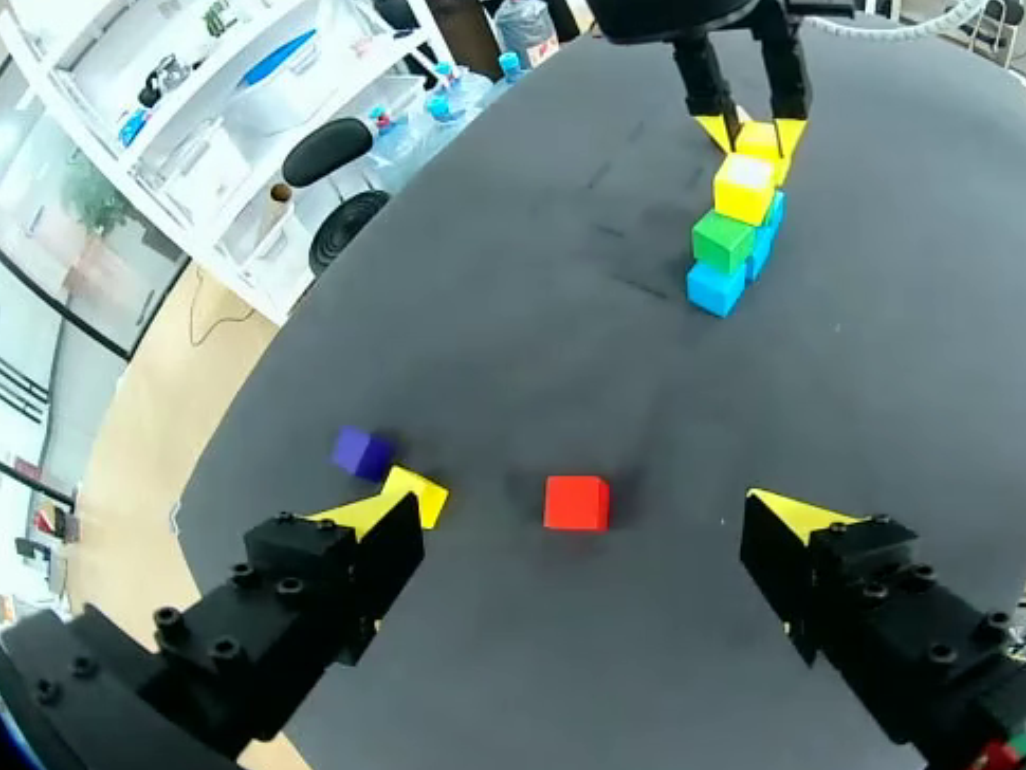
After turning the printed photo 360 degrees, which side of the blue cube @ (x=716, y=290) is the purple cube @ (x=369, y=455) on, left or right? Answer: left
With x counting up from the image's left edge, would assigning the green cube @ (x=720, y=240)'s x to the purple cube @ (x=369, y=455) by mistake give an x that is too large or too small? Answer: too large
